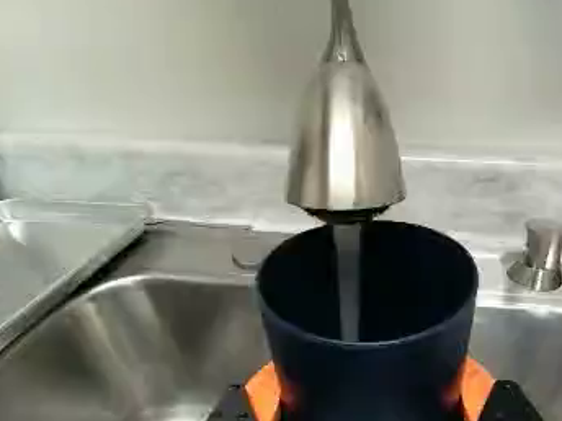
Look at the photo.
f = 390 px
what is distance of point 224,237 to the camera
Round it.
From where the picture was taken, point 224,237 is about 0.50 metres away.
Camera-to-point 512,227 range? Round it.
The depth at point 512,227 is 0.41 metres.
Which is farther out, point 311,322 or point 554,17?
Of the pair point 311,322 and point 554,17, the one farther out is point 554,17.
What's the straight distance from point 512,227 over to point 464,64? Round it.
In the real scene, point 512,227 and point 464,64 are separated by 0.18 metres, point to point.
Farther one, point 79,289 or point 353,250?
Comparing how far point 79,289 and point 353,250 are from the camera, the farther is point 79,289.
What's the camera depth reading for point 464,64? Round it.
The depth at point 464,64 is 0.41 metres.
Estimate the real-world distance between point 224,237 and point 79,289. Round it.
Measured in 3D, the distance from point 224,237 to point 79,289 is 0.16 metres.
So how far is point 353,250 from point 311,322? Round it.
The straight-line distance between point 353,250 and point 311,322 is 0.04 metres.
